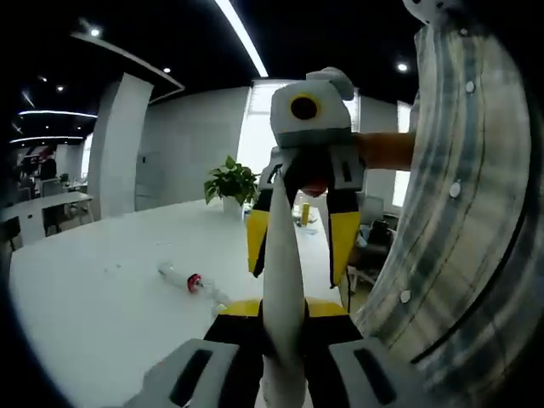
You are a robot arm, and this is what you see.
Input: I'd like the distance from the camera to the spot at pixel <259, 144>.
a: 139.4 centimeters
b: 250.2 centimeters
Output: b
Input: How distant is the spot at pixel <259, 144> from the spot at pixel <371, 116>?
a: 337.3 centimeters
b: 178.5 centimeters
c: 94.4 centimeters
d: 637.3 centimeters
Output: b
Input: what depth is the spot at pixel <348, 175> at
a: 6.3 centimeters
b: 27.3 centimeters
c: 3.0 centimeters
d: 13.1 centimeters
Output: d
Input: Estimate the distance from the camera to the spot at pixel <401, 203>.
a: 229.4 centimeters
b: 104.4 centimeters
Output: a
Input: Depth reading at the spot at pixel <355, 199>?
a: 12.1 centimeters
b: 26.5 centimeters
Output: a
